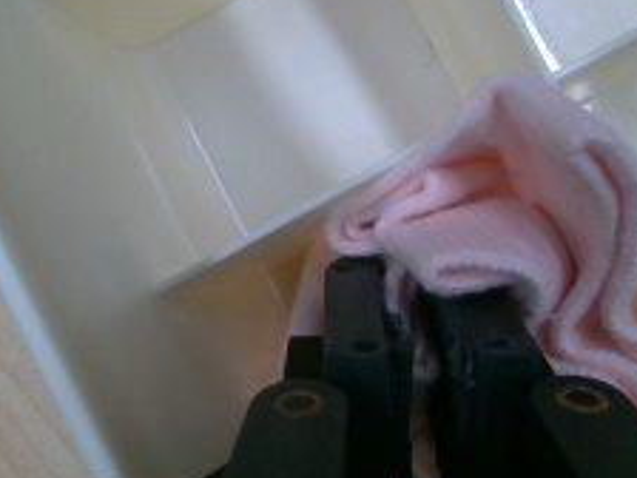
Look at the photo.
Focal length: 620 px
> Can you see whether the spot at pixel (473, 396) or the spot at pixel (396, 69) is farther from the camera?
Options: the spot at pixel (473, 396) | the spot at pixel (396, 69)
the spot at pixel (396, 69)
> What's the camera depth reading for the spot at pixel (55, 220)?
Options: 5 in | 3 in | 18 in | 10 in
3 in
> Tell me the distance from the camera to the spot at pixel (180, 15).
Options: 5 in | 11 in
5 in
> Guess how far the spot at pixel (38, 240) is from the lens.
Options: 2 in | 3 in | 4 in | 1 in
3 in
